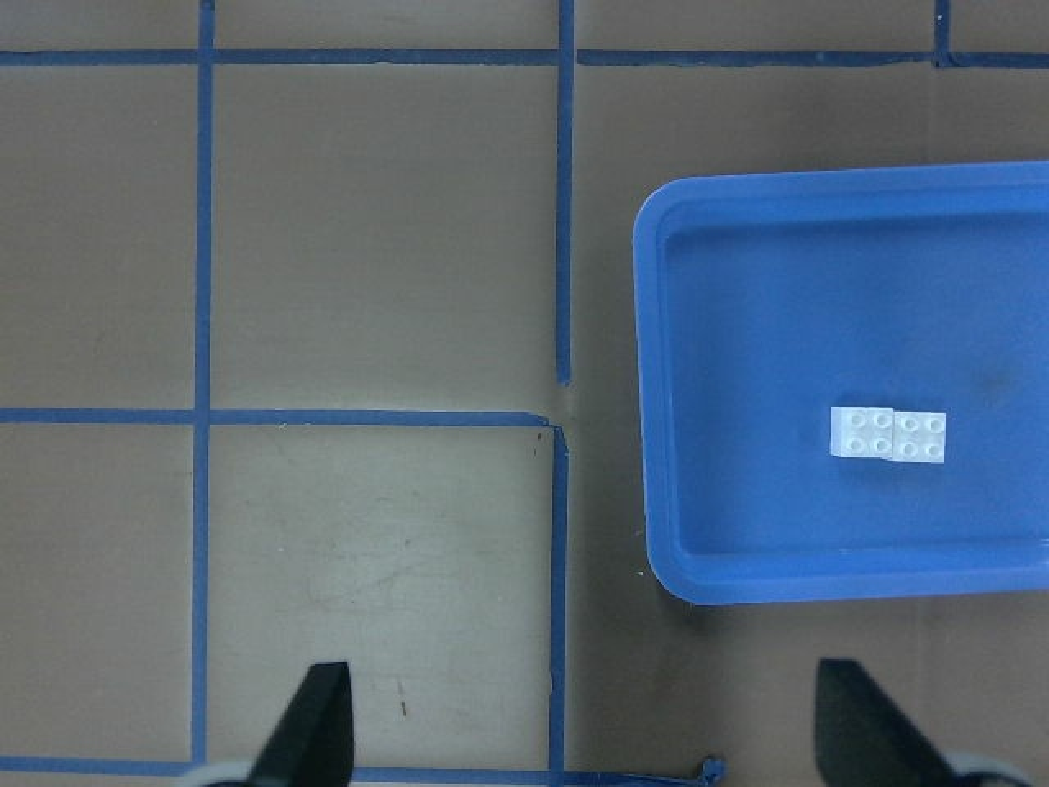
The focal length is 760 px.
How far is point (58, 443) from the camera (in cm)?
51.3
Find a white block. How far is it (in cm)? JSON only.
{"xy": [861, 430], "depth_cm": 48.1}
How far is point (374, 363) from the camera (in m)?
0.509
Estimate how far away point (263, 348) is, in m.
0.511
